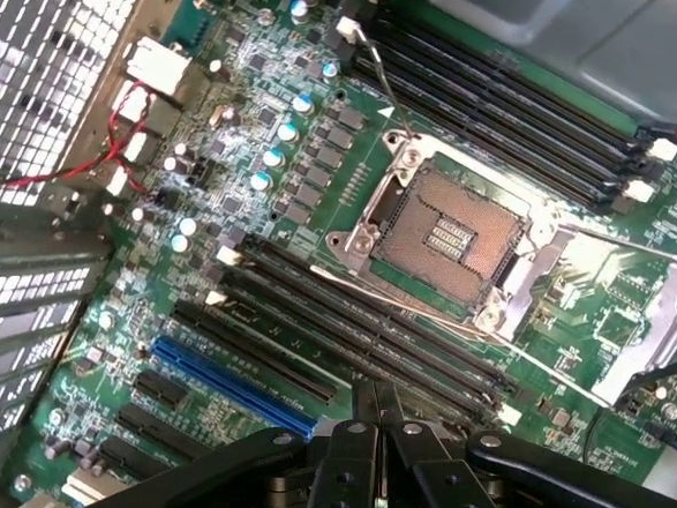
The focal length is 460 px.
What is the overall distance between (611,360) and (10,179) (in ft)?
0.89

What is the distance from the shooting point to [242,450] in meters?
0.10

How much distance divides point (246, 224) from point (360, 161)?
0.210 ft

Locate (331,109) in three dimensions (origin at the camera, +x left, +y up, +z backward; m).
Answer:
(0.003, 0.069, -0.220)

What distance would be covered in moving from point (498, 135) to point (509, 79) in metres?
0.03

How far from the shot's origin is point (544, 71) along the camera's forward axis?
0.700ft

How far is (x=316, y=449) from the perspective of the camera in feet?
0.35

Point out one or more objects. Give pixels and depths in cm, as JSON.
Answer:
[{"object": "empty processor socket", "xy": [450, 232], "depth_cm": 21.9}]

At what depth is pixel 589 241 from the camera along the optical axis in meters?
0.21

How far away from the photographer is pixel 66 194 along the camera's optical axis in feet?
0.67

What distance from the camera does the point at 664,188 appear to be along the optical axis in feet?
0.70

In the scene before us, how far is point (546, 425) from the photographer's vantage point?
0.22 meters

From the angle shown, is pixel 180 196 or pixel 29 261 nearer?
pixel 29 261

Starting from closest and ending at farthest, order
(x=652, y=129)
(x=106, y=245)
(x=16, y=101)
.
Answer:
1. (x=16, y=101)
2. (x=652, y=129)
3. (x=106, y=245)

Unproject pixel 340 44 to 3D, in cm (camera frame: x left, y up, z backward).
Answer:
(-0.1, 9.3, -20.3)

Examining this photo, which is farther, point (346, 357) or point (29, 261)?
point (346, 357)

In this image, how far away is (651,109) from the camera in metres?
0.20

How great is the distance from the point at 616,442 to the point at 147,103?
0.885ft
